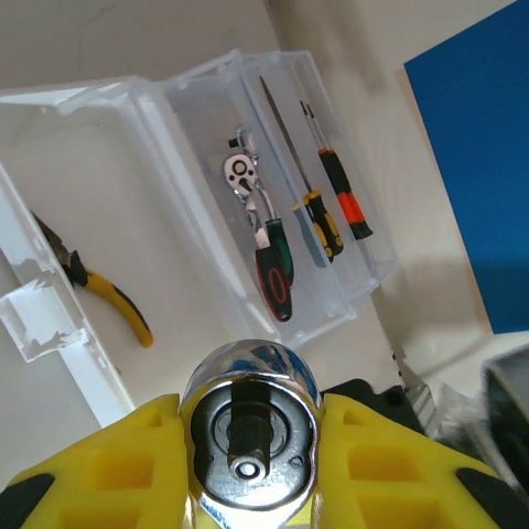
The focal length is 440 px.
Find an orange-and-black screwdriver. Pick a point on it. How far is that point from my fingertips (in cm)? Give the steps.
Where the fingertips would meet: pixel (254, 425), depth ≈ 9.4 cm
Orange-and-black screwdriver: pixel (360, 228), depth ≈ 42.3 cm
Forward = object depth - fingertip depth = 42.3 - 9.4 = 32.9 cm
Right of the fingertips ≈ 10.9 cm
Down from the fingertips ≈ -6.9 cm
Straight-line distance = √(forward² + right² + down²) = √(32.9² + 10.9² + (-6.9)²) = 35.3 cm
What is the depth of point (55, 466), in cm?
6.5
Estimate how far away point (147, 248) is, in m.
0.383
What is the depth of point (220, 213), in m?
0.369
